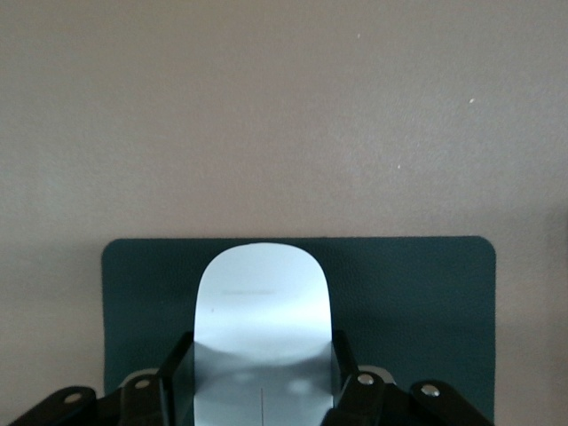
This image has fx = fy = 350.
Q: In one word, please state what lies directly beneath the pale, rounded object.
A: Mat
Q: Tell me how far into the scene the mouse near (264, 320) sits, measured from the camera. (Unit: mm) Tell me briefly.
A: Somewhere near 146 mm.
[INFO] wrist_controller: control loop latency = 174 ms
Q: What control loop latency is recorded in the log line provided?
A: The recorded control loop latency is 174 ms.
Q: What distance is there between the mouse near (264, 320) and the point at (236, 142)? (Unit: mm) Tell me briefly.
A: I'd say 89 mm.
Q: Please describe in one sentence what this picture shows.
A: The picture shows a pale, rounded computer mouse on a dark green rectangular mat, with black gripper fingers on either side of it and a plain beige surface beyond.
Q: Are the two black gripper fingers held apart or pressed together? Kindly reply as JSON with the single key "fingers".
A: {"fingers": "apart"}
